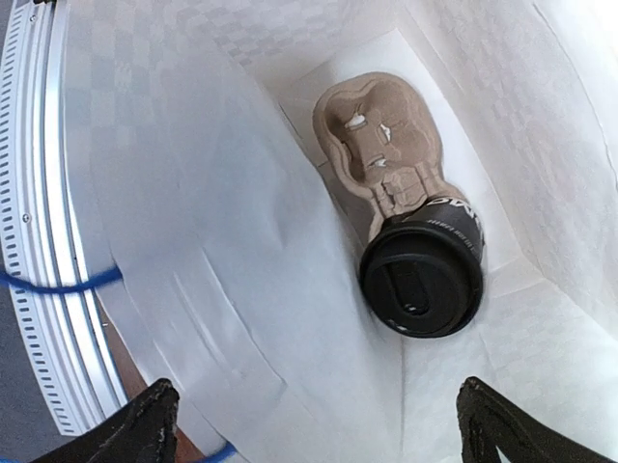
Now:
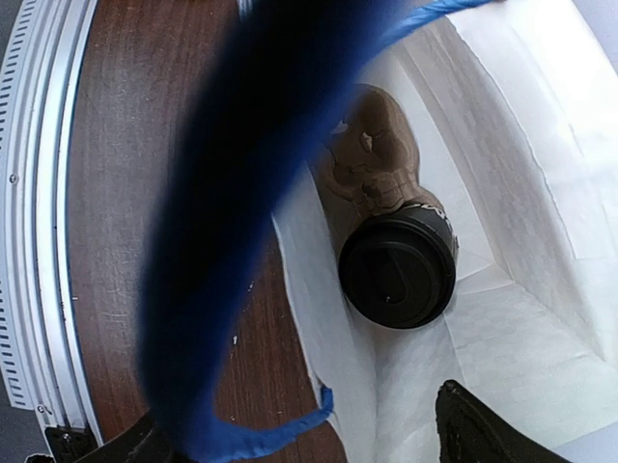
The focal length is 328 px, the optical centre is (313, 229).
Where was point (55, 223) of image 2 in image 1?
[74, 254]
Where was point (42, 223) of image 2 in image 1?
[62, 256]
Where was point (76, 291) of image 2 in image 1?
[105, 317]
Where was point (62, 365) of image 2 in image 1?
[103, 389]
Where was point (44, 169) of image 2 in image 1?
[55, 203]
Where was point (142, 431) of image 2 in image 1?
on the gripper
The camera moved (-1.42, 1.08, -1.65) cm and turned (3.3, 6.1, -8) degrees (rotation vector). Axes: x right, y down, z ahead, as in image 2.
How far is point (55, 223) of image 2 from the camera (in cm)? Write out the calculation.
Same point in image 1: (74, 254)
Lens distortion: too large to triangulate
Depth ~ 27.6 cm
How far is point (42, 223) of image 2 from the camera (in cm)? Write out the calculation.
Same point in image 1: (62, 256)
Lens distortion: too large to triangulate
Depth ~ 27.1 cm
